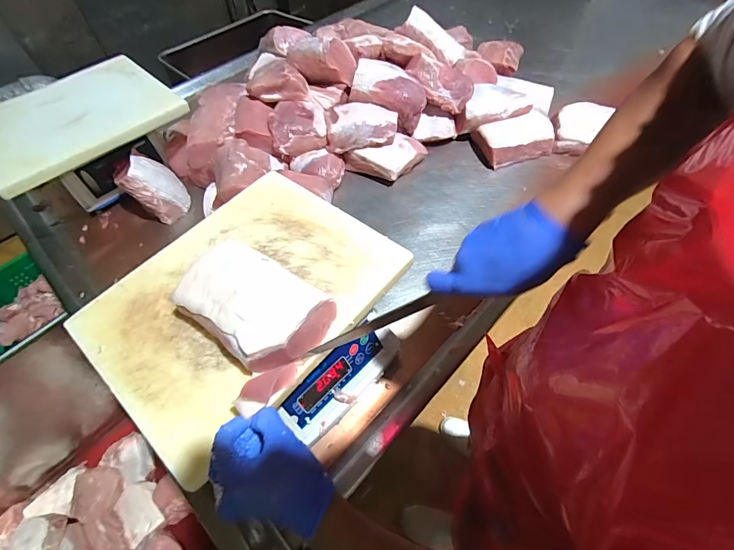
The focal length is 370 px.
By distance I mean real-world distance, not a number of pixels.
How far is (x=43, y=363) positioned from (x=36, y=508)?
40.7cm

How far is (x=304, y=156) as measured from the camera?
0.846m

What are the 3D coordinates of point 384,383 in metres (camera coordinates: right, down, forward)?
(0.028, 0.177, 0.599)

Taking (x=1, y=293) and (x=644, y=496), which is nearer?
(x=644, y=496)

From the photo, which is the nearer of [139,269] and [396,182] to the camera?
[139,269]

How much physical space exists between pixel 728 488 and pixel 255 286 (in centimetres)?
41.0

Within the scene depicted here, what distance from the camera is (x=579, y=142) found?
88.4 cm

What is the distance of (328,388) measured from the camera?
52.3 cm

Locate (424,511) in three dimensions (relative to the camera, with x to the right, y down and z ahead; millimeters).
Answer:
(186, 769, 1200)

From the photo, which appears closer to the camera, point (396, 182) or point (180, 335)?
point (180, 335)

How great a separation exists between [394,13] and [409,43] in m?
0.805

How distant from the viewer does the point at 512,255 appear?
330mm

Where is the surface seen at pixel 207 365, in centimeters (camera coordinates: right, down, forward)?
(-19.2, 11.0, 44.6)

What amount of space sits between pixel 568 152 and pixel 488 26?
78.1 cm

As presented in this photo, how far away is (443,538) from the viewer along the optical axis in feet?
3.655

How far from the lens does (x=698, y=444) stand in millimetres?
137

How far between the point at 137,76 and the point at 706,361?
1.096 metres

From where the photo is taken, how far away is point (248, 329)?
1.330 feet

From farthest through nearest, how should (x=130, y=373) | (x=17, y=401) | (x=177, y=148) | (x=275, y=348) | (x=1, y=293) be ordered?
1. (x=1, y=293)
2. (x=17, y=401)
3. (x=177, y=148)
4. (x=130, y=373)
5. (x=275, y=348)

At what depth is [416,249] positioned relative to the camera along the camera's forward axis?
758mm

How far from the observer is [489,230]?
34.9 cm

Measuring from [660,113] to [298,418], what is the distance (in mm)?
512

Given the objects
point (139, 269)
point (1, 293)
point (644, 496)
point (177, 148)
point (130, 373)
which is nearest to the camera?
point (644, 496)
